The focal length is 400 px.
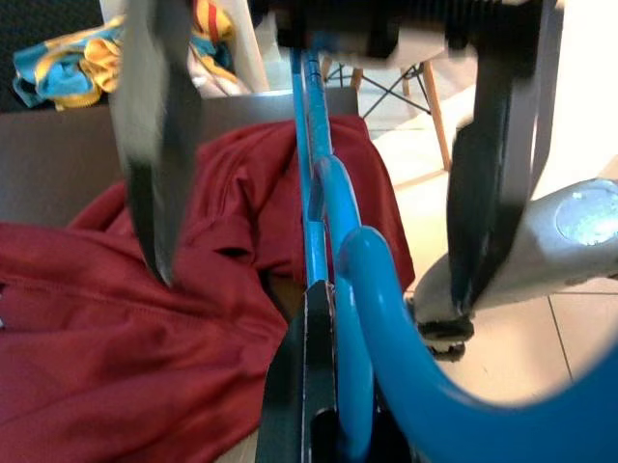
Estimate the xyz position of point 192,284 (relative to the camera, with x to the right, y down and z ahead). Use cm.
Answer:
(-8.1, 3.6, 26.5)

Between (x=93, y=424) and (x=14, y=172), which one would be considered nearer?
(x=93, y=424)

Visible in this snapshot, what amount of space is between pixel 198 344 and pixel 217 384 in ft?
0.099

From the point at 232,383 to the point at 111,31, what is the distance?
1.738 feet

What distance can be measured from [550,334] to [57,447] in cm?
100.0

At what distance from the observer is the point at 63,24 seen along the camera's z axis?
54.8cm

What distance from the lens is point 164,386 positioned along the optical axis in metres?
0.229

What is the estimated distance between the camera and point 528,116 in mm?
86

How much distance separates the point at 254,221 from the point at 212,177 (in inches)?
2.04

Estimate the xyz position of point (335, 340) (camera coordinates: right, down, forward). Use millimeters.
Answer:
(4, 21, 74)

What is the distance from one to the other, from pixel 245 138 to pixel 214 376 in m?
0.202

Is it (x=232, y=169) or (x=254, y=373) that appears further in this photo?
(x=232, y=169)

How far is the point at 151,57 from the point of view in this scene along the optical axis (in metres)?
0.087

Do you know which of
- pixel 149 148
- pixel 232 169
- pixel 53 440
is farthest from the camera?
pixel 232 169

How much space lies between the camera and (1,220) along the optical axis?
30.5cm

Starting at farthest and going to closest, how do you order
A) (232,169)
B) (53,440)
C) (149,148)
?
1. (232,169)
2. (53,440)
3. (149,148)

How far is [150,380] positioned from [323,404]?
205 millimetres

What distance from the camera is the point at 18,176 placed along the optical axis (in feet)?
1.080

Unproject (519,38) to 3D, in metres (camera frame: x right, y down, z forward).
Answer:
(0.046, -0.043, 0.088)

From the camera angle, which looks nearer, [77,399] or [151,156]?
[151,156]

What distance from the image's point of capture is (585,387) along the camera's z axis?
0.178 ft

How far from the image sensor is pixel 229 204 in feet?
1.005

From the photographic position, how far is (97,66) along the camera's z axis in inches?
19.93
